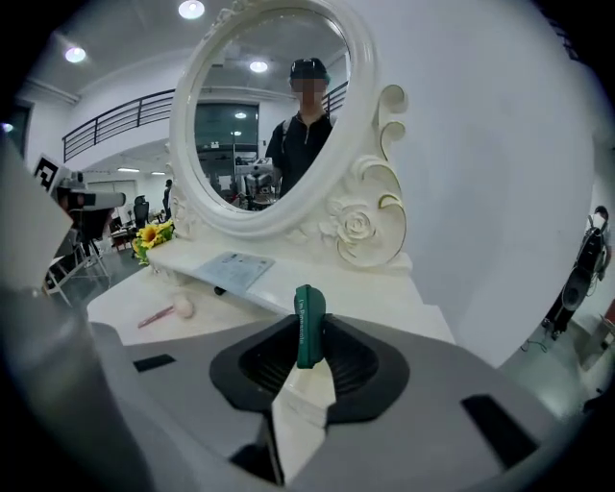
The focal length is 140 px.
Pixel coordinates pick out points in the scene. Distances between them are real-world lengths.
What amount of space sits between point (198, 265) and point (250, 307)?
0.152 meters

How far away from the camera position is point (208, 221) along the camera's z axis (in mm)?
325

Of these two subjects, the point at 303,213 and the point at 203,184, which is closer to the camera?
the point at 303,213

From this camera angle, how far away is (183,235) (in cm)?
39.8

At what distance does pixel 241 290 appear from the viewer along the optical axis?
0.218 meters

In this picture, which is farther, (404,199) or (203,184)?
(203,184)

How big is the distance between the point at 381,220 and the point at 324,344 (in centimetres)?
19.9

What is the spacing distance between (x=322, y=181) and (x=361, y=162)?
67 millimetres

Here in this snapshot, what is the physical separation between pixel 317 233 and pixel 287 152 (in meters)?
0.704

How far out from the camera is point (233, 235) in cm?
31.7

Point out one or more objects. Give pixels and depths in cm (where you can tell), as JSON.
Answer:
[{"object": "small pale round puff", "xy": [183, 307], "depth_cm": 24.1}, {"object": "raised white shelf", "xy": [371, 288], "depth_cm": 23.0}, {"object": "slim dark green cosmetic tube", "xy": [308, 327], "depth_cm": 9.5}, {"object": "thin pink stick", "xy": [157, 315]}, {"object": "pale blue card", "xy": [235, 270], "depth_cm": 26.2}]

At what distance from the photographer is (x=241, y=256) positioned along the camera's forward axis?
31.8cm

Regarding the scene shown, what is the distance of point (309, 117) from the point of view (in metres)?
0.654

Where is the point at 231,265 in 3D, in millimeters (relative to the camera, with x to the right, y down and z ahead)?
(-168, 44, 277)

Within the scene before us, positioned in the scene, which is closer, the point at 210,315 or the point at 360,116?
the point at 360,116

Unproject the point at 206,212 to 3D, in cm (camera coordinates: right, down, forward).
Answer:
(-26.8, -8.1, 31.7)

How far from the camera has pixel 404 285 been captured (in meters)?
0.231

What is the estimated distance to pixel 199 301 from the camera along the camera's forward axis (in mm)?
296
